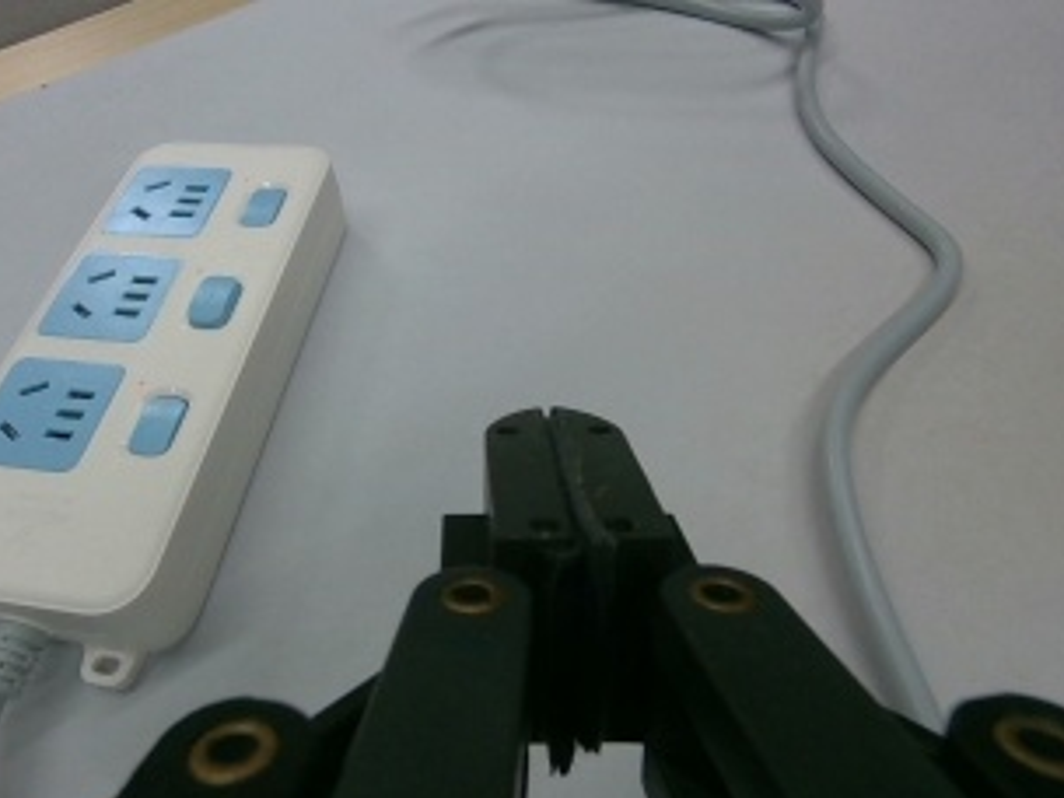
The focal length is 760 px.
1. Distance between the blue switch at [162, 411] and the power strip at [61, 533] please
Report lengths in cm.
Approximately 3.8 centimeters.
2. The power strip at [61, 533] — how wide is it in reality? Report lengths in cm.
My estimate is 7.6 centimeters.
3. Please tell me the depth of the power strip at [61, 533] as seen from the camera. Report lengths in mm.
It's about 179 millimeters away.
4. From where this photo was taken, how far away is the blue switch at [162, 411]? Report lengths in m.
The blue switch at [162, 411] sits about 0.196 meters away.
